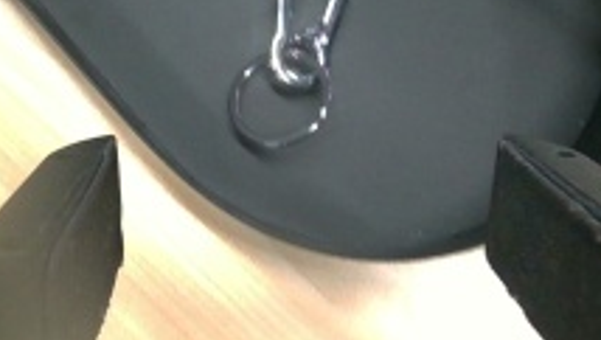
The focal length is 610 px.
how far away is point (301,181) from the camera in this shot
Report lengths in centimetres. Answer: 17.9 cm.
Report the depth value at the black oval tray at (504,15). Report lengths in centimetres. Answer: I'd estimate 18.8 cm.
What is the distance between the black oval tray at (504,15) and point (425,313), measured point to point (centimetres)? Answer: Straight line: 9.2 cm.
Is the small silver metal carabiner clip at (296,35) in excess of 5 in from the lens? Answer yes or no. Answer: yes
